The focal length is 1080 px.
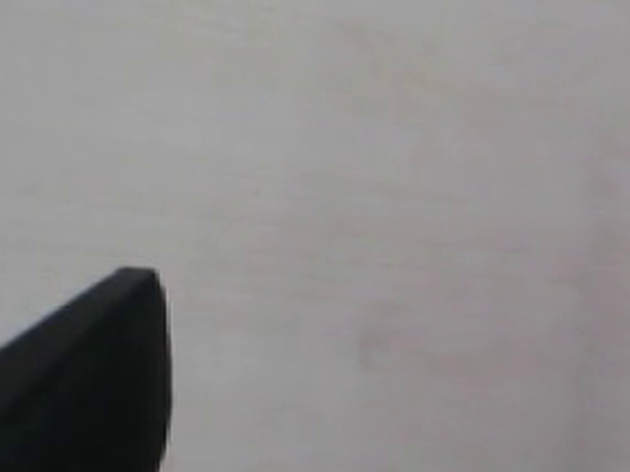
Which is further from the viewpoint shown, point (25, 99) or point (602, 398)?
point (602, 398)

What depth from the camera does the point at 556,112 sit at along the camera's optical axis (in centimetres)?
41.3

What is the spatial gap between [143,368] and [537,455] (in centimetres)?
30.2

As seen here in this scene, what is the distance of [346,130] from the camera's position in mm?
393

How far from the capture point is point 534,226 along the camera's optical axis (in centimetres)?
40.5

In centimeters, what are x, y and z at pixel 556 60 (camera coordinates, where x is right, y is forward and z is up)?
(9.5, 41.6, 6.9)

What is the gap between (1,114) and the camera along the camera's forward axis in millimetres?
368

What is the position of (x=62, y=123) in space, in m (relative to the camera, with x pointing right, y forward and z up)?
(-0.083, 0.372, 0.038)

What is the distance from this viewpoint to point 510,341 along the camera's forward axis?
398mm

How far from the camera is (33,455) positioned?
0.094m

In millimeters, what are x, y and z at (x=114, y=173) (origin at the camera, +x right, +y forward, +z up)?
(-66, 374, 21)

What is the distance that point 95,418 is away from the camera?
0.345ft

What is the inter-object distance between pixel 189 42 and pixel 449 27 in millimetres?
99

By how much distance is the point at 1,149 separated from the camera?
367mm

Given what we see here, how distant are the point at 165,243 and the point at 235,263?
0.024 metres

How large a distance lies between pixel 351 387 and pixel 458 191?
80 mm

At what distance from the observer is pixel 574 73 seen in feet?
1.368

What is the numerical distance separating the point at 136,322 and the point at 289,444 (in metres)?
0.270

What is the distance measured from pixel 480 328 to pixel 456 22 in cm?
11.6
